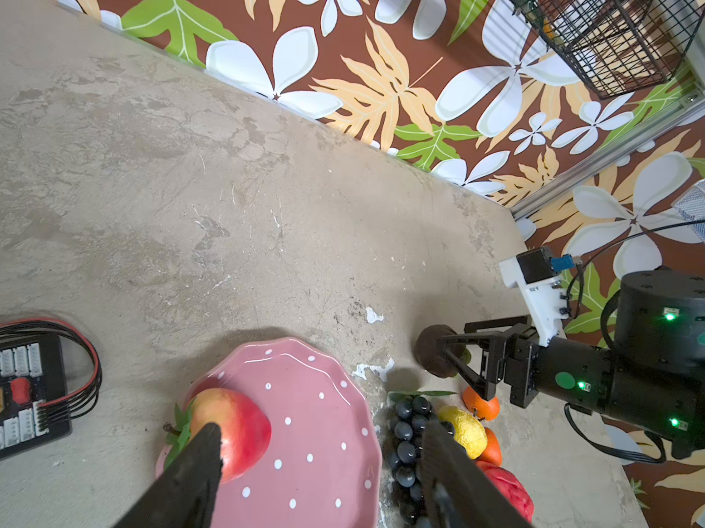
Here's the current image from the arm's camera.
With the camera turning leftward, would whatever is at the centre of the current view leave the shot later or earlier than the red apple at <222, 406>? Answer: earlier
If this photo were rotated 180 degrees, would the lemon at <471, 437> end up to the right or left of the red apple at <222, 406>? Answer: left
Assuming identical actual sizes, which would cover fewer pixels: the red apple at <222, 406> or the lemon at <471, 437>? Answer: the lemon
